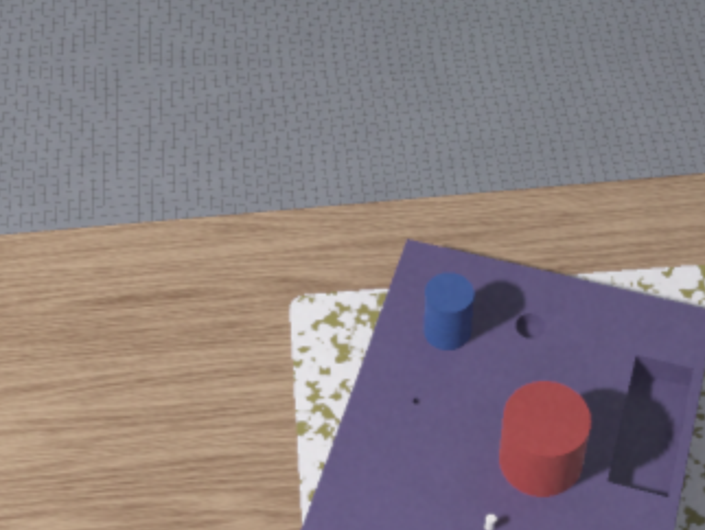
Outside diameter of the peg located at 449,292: 0.027 meters
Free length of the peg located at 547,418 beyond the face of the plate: 0.042 meters
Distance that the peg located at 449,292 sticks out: 0.037 meters
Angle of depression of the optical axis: 53°
